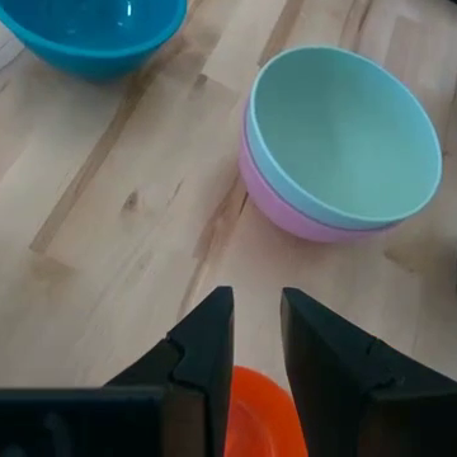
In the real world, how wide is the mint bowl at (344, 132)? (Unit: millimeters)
roughly 146 mm
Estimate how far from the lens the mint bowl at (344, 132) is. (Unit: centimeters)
It's 35.2 cm away.
